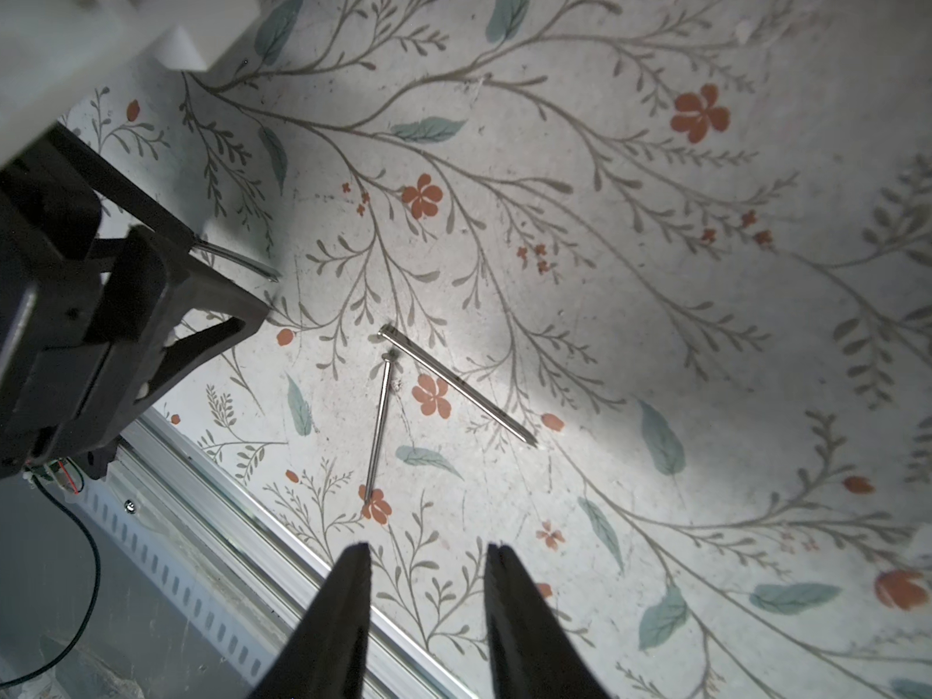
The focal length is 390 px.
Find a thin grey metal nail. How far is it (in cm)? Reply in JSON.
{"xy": [388, 331], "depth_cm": 16.2}
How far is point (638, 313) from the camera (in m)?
0.129
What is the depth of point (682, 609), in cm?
14.3
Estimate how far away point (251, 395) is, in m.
0.205
